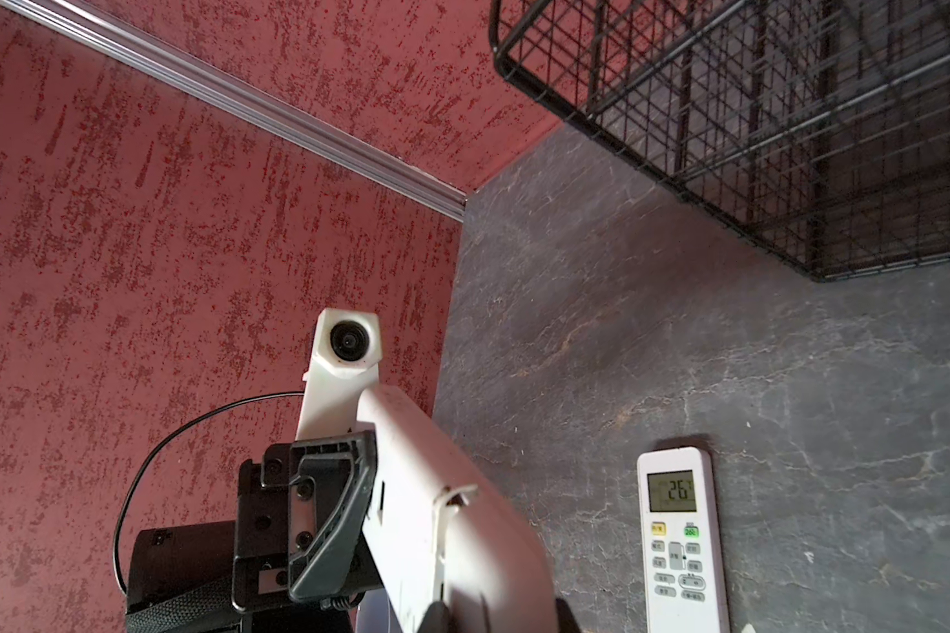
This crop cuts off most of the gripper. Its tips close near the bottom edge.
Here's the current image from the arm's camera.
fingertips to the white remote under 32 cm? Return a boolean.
true
